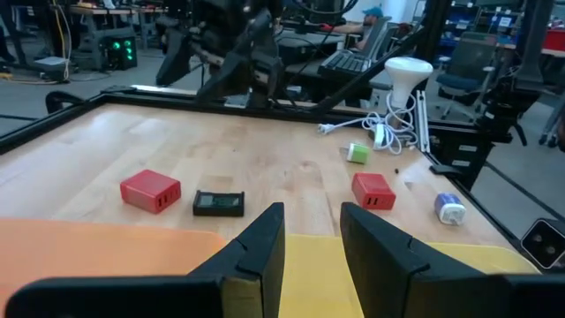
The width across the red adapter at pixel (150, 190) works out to 7cm.
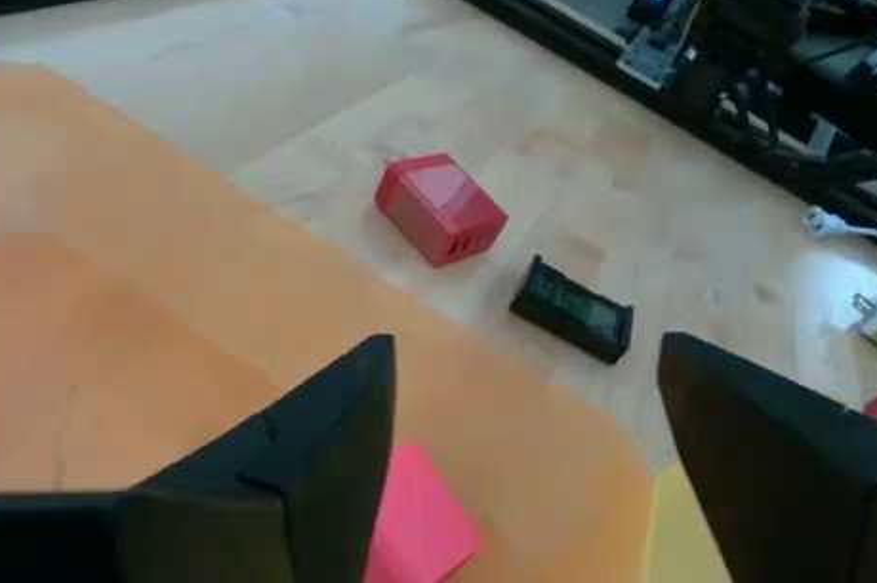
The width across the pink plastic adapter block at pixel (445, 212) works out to 7cm.
